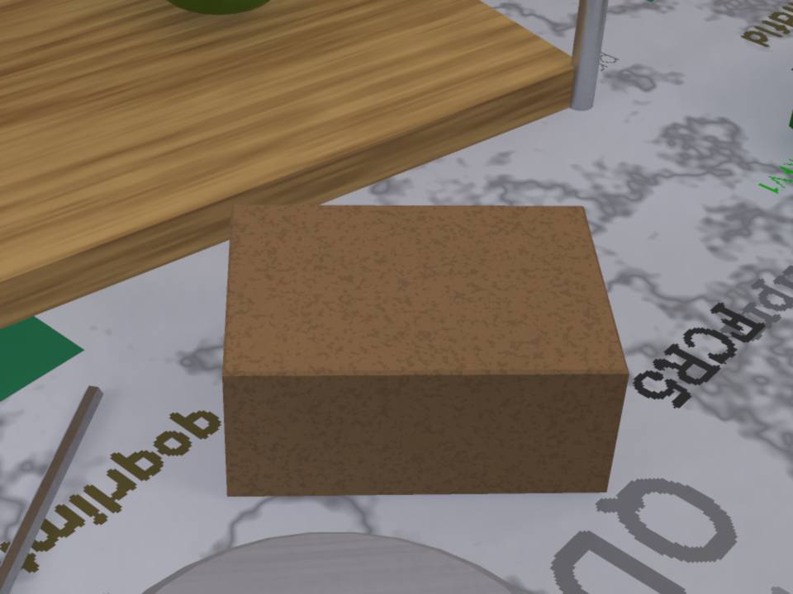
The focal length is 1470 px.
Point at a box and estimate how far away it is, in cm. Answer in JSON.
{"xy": [418, 351], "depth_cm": 34.7}
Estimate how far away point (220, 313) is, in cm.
42.1
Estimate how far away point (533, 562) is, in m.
0.352
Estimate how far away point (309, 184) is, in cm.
45.7
